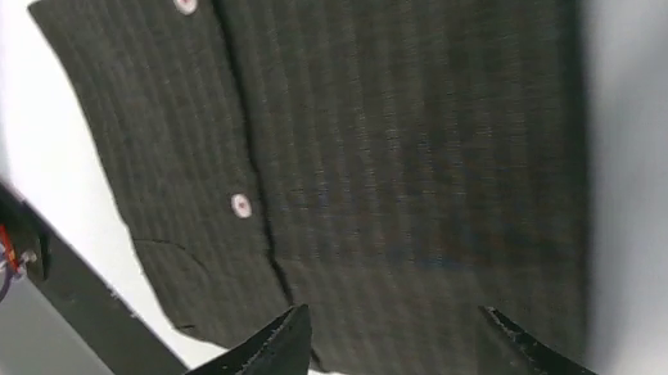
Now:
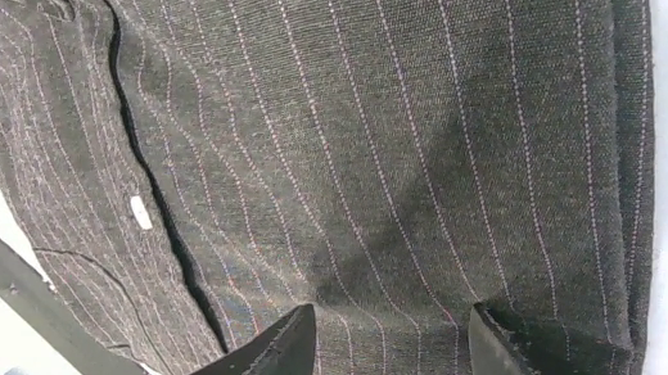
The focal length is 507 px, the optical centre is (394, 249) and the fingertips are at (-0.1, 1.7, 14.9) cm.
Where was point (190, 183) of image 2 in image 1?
[287, 175]
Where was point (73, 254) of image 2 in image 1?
[169, 243]
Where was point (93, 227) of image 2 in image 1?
[193, 220]
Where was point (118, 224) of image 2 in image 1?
[212, 216]
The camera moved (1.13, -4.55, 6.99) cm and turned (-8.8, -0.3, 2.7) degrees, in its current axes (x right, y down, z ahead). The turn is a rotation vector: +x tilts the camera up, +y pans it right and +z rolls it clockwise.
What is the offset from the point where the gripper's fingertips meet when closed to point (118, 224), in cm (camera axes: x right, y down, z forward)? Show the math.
In image 1: (212, 216)
Lens distortion: small
Corrected for the turn = (212, 216) rotated by (8.8, 0.3, -2.7) degrees = (208, 145)
Shift in x = 208 - 118 = 90 px
Pixels from centre = 208 - 394 = -186 px
Depth = (focal length * move right - pixels from centre * move ahead) / shift = (507 * 1.13 - (-186) * 6.99) / 90 = (572.91 - (-1300.14)) / 90 = 1873.05 / 90 = 20.8 cm
Right of the camera = (x - centre x) * depth / focal length = (118 - 394) * 20.8 / 507 = -11.3 cm
Down from the camera = (y - centre y) * depth / focal length = (224 - 249) * 20.8 / 507 = -1.0 cm
Offset = (right, down, depth) - fingertips = (-11.3, -1.0, 20.8) - (-0.1, 1.7, 14.9) = (-11.2, -2.7, 5.9) cm
Between the fingers? no
